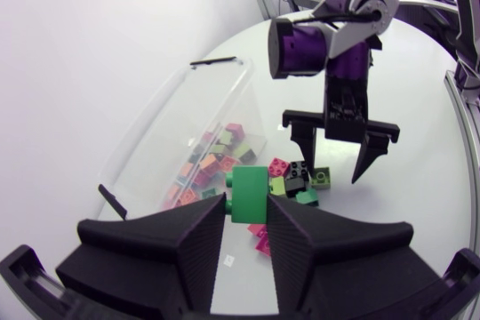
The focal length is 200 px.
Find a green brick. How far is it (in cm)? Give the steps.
Pixel: (248, 178)
Opposite edges: (247, 166), (247, 222)
Span in the image = 222 - 166 = 56 px
Real span: about 2.9 cm
Distance from the camera = focal length * real span / span in the image = 200 * 2.9 / 56 = 10.4 cm
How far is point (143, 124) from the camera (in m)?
0.34
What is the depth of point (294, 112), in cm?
26.5
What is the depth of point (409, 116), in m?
0.31
